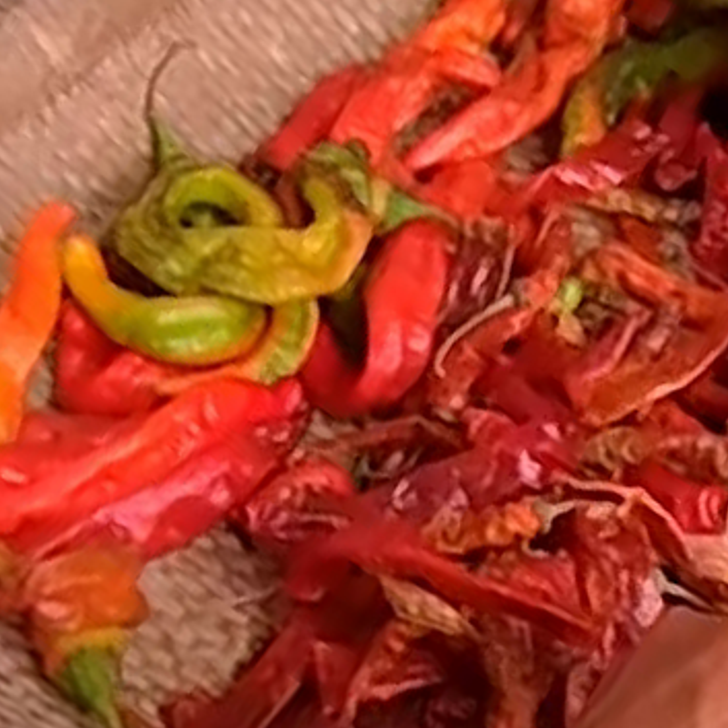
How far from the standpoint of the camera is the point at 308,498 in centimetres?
44.4

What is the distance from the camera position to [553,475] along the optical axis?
0.42 metres

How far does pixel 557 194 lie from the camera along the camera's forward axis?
1.762ft

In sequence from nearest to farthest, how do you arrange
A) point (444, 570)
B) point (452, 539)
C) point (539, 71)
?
point (444, 570)
point (452, 539)
point (539, 71)

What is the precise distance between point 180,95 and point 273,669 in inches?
9.82

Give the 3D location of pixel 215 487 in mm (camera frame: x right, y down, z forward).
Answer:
(-49, 40, 451)

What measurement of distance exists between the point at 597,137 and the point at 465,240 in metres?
0.10

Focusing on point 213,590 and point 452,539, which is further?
point 213,590

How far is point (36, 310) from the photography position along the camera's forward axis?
1.484 ft

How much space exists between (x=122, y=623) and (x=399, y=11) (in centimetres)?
32.5

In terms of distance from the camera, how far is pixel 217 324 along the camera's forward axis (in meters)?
0.47

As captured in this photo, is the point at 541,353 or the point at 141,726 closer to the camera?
the point at 141,726

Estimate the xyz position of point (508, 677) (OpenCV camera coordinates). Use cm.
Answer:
(4.0, 8.7, 38.2)

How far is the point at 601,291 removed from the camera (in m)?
0.52

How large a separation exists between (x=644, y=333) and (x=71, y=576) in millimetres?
217

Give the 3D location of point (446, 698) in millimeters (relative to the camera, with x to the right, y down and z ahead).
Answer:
(24, 96, 395)

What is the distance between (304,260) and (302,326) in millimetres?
28

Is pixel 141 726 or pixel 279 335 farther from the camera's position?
pixel 279 335

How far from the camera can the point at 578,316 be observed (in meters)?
0.51

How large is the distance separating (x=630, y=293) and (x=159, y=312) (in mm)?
182

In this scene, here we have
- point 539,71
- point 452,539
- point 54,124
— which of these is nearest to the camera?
point 452,539

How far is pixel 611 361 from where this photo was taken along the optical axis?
47.6cm

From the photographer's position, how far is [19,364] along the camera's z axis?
45.5 cm
